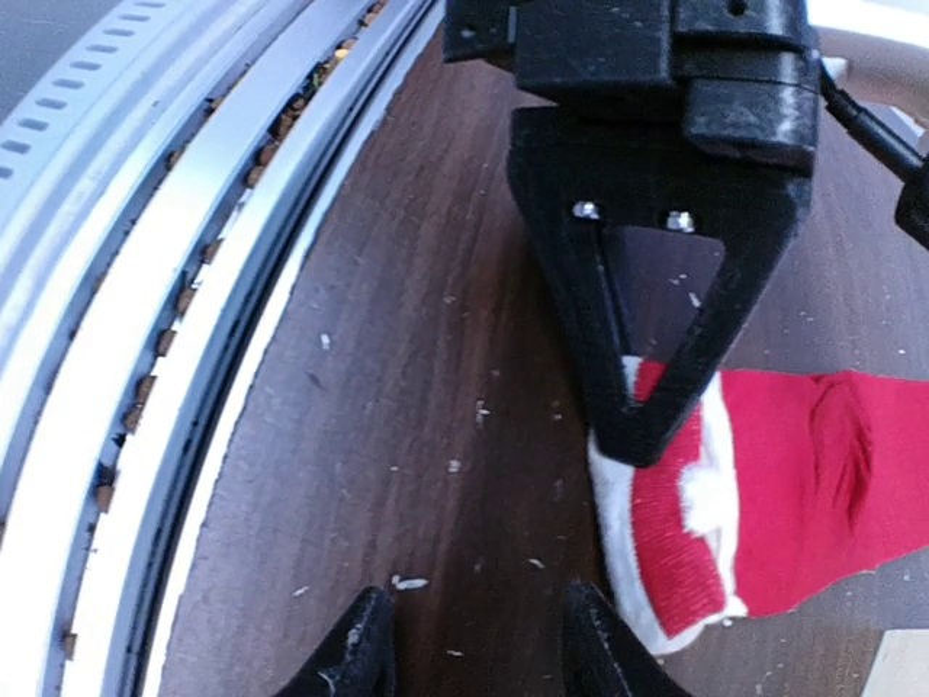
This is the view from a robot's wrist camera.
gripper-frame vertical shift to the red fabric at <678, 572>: 0.3 centimetres up
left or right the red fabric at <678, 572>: Right
